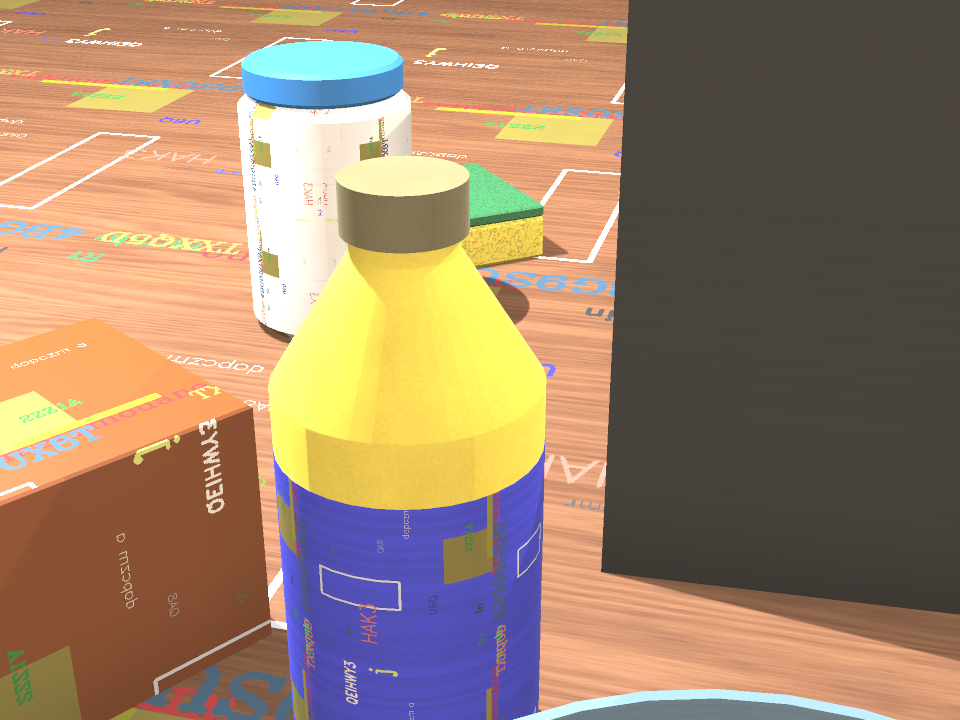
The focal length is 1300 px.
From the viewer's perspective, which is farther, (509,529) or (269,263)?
(269,263)

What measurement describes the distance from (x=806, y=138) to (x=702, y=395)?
0.283ft

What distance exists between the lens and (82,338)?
1.361ft

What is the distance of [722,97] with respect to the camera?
365mm

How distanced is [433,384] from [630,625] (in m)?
0.161

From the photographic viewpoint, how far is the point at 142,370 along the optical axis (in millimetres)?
394

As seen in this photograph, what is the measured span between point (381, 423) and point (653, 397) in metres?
0.146

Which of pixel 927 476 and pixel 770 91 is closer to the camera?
pixel 770 91

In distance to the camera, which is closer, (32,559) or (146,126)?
(32,559)

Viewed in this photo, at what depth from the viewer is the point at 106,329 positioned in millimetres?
421

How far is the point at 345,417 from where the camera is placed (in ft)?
0.938

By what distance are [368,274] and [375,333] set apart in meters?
0.013

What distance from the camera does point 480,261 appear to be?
69.1 cm

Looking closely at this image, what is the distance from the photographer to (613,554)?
43.6 cm

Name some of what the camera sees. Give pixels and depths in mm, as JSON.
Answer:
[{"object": "bottle", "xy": [409, 468], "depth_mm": 286}]

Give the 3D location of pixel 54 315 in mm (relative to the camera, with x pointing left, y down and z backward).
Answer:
(208, -22, -636)

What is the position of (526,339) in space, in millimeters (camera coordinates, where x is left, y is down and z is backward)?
(-22, -10, -610)

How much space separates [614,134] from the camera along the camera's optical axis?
3.040 feet
